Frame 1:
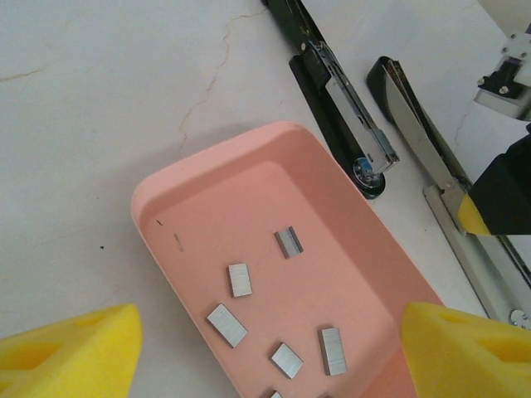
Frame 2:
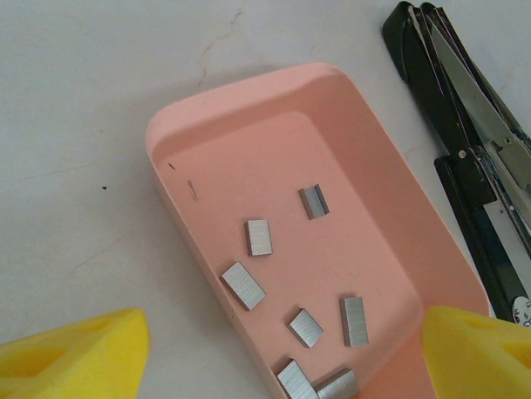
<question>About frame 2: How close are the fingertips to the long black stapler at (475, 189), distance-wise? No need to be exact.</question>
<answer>About 0.22 m.</answer>
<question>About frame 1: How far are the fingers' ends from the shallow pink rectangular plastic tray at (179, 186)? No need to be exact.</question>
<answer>0.13 m.</answer>
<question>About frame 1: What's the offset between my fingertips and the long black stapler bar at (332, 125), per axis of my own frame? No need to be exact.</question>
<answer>About 0.05 m to the right, 0.01 m up and 0.21 m forward.</answer>
